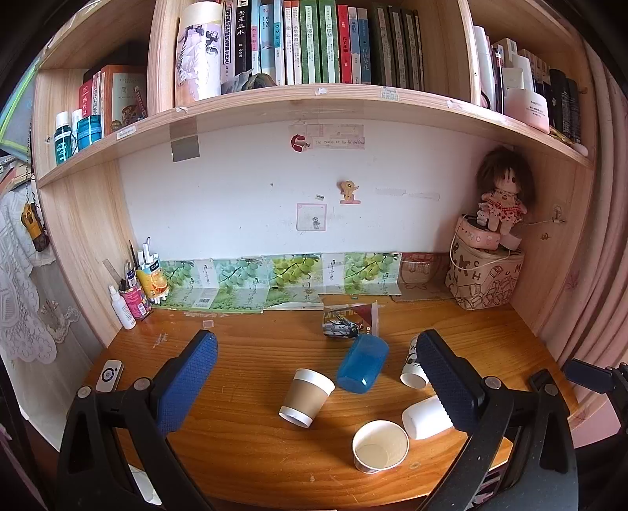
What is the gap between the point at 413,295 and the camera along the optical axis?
2.016ft

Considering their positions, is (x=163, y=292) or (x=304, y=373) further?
(x=163, y=292)

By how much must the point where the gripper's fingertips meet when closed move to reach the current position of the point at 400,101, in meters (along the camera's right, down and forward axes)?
(0.091, -0.205, 0.070)

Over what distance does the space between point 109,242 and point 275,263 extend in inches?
19.03

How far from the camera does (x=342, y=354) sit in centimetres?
46.4

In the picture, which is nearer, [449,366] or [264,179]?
[449,366]

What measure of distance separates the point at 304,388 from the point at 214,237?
449mm

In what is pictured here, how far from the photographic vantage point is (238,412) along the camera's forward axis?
345mm

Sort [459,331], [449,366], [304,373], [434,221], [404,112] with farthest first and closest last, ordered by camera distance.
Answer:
[434,221]
[459,331]
[304,373]
[404,112]
[449,366]

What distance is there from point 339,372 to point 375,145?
1.553 ft

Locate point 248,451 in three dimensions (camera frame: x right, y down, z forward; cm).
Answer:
(-10.4, 29.4, 28.3)

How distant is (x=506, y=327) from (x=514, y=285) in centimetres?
12.9

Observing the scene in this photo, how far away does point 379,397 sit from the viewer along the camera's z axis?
369 mm

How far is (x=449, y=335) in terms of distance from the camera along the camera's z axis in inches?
18.77

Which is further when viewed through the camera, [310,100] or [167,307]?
[167,307]

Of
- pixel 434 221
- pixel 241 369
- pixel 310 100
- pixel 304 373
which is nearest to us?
pixel 310 100

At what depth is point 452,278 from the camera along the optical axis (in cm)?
60.9

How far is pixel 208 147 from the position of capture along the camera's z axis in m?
0.487

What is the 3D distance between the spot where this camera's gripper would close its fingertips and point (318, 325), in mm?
426

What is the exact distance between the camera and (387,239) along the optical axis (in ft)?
1.979

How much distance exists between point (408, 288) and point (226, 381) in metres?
0.518

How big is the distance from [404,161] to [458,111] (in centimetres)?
31.5

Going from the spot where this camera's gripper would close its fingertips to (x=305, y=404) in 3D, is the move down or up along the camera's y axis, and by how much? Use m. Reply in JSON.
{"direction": "down", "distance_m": 0.175}

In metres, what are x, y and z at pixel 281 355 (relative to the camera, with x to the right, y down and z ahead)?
(-0.068, 0.189, 0.467)

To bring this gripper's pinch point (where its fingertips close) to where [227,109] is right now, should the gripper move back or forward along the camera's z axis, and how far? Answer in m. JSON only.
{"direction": "forward", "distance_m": 0.087}

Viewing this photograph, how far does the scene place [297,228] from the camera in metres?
0.592

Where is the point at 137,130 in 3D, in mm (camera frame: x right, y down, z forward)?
(-222, -166, 207)
